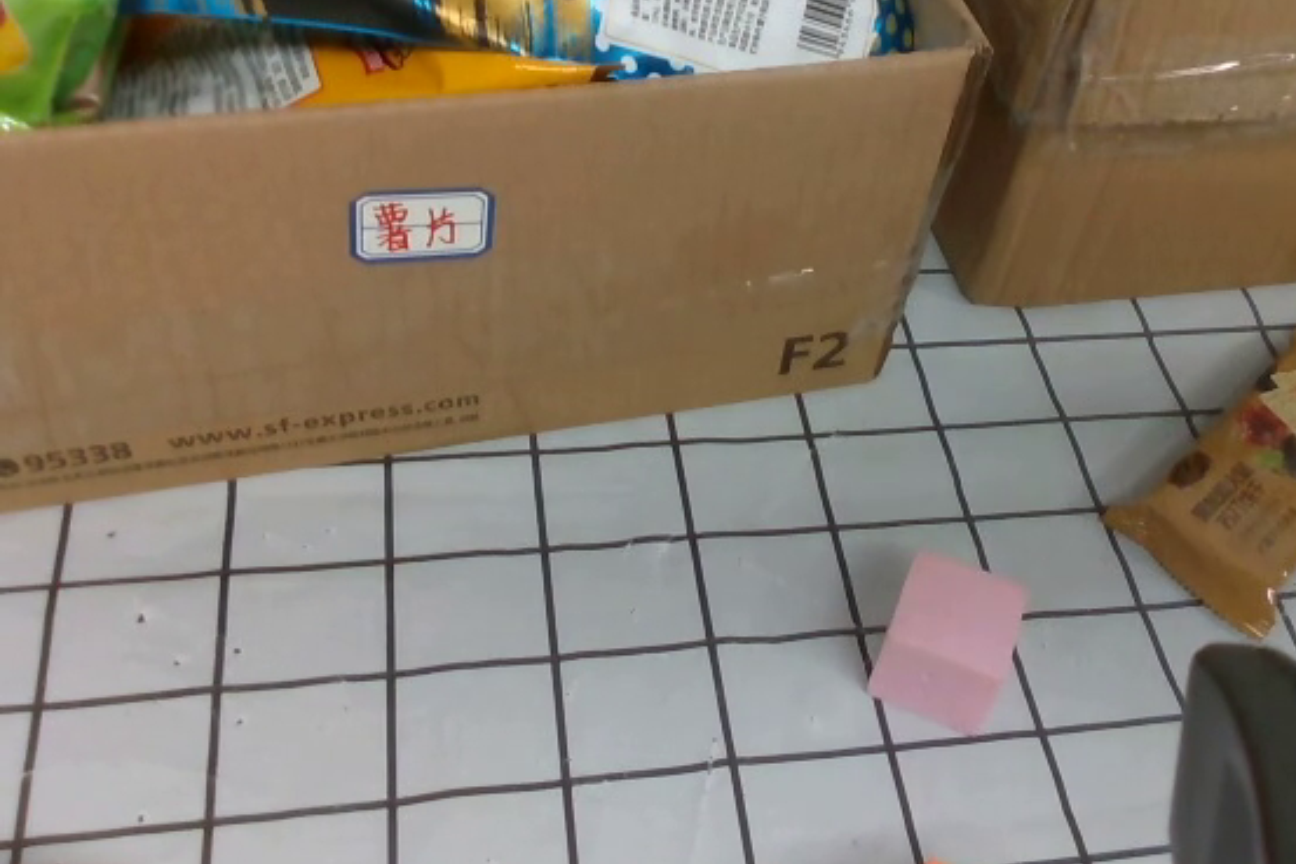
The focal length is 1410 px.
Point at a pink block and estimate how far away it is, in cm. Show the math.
Position in the image: (955, 628)
Edges: (926, 716), (979, 569)
Size in pixels = √((979 - 926)² + (716 - 569)²) = 156 px
Physical size ≈ 4.6 cm
Distance = focal length · physical size / size in pixels = 1410 · 4.6 / 156 = 41.6 cm
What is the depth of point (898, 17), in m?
0.434
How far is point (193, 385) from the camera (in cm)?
40.8
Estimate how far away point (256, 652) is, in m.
0.412
